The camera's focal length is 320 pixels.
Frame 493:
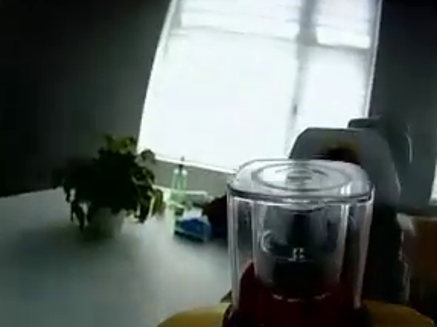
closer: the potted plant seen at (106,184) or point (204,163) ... potted plant seen at (106,184)
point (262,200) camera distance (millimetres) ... 82
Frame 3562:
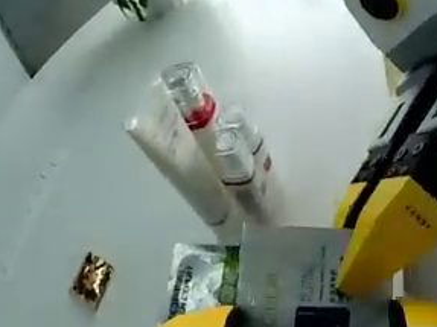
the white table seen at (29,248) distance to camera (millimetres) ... 473
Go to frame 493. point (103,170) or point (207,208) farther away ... point (207,208)
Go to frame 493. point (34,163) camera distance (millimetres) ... 2792
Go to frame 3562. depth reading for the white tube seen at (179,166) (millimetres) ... 261
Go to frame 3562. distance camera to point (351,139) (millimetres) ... 370
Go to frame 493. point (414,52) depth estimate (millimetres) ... 2140
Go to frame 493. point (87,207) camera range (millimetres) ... 1007
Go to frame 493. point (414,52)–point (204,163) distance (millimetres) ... 1944
